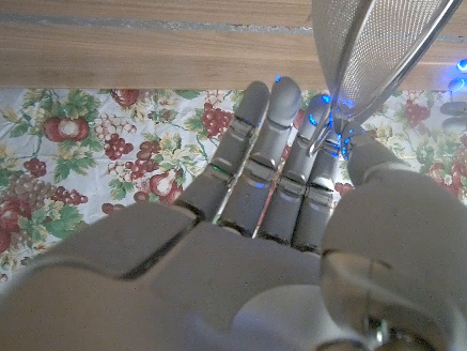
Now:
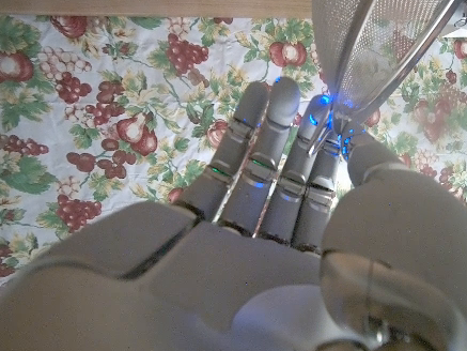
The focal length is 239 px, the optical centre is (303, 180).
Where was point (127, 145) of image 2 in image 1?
[156, 197]
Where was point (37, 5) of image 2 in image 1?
[102, 82]
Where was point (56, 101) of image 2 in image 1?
[102, 157]
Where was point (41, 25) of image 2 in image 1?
[102, 96]
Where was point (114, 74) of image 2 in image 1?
[154, 135]
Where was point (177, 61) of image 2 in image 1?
[210, 125]
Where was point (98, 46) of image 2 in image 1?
[145, 113]
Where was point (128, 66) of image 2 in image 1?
[167, 129]
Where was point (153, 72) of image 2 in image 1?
[188, 134]
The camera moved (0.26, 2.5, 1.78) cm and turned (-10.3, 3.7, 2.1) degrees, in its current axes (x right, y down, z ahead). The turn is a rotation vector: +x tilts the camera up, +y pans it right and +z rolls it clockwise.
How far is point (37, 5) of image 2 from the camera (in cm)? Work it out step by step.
Same point in image 1: (102, 82)
Lens distortion: small, but non-square pixels can throw off triangulation
Depth by eye ≈ 43.6 cm
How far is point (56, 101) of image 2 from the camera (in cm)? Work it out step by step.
Same point in image 1: (102, 157)
Lens distortion: small, but non-square pixels can throw off triangulation
Depth by eye ≈ 50.6 cm
